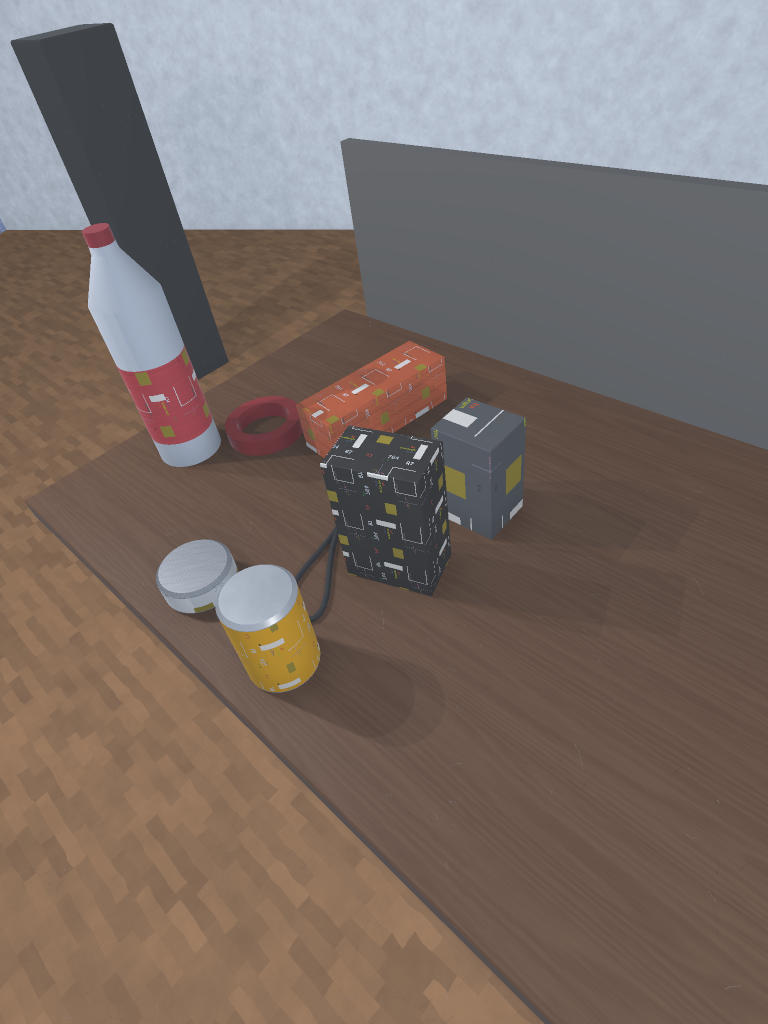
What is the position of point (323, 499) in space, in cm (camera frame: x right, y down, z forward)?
(-7.7, -1.6, 78.5)

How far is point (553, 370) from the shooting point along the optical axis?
0.98 metres

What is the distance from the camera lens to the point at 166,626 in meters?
0.67

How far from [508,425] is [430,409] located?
0.27m

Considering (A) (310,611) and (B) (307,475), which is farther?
(B) (307,475)

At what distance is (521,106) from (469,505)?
2542 mm

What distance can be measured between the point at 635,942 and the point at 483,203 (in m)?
0.88

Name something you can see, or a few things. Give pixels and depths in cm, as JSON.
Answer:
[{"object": "box", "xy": [482, 465], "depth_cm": 63.1}, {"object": "can", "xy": [269, 627], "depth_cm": 52.2}]

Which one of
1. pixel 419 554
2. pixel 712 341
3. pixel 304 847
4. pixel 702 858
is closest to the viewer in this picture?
pixel 702 858

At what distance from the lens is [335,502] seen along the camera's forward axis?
609 mm

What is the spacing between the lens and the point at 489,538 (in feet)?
2.30

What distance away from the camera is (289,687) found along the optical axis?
587 millimetres

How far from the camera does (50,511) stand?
0.84m

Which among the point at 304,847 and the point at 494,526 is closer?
the point at 494,526

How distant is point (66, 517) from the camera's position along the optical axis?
82.3 centimetres

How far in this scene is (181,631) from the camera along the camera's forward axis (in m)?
0.66

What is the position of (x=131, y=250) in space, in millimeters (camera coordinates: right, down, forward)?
(-778, -806, 1905)

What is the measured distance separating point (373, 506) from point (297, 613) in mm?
124
